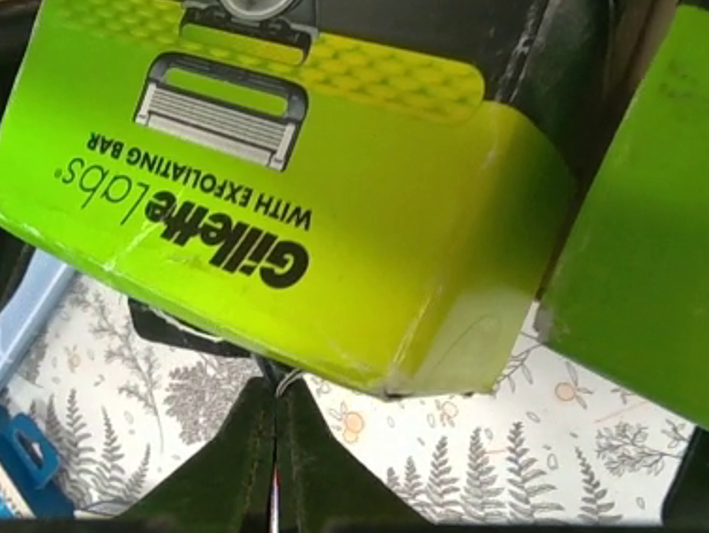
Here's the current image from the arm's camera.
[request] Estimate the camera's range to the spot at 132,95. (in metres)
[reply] about 0.129 metres
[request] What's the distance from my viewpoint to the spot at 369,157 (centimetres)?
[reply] about 11.0 centimetres
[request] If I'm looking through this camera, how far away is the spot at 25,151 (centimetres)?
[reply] about 13.7 centimetres
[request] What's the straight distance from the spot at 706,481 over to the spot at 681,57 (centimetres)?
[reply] about 5.9 centimetres
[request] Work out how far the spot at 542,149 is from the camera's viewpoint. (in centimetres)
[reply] about 11.3 centimetres
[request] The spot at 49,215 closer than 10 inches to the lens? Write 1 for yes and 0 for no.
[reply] 1
